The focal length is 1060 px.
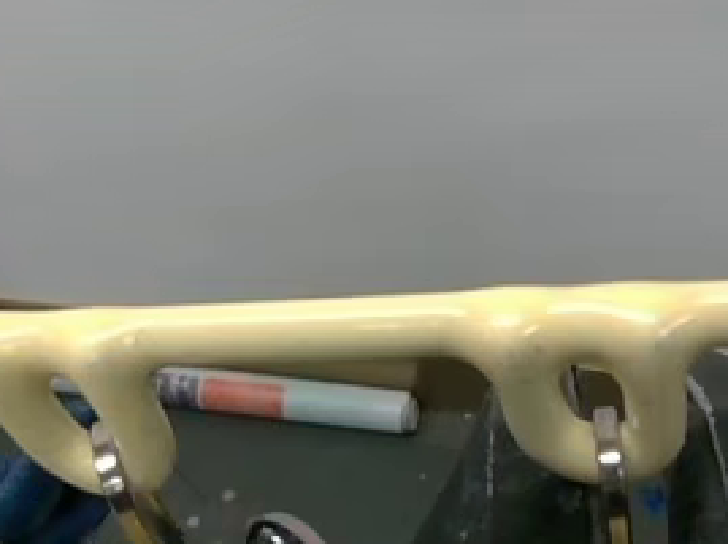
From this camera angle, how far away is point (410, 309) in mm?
77

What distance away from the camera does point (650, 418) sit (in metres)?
0.074

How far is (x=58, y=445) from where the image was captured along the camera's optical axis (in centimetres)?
9.1

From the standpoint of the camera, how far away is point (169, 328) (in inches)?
3.22

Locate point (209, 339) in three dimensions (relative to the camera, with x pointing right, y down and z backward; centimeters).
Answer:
(-1.1, 0.5, -8.1)

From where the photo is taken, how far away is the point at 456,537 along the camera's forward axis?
72 mm

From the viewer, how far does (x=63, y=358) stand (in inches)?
3.30

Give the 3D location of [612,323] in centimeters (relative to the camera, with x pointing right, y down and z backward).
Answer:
(1.7, 0.4, -7.2)

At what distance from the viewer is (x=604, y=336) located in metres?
0.072

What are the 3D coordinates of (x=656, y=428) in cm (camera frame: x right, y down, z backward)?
(2.1, 1.1, -7.4)

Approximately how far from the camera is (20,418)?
0.089 m

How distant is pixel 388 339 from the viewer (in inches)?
3.03
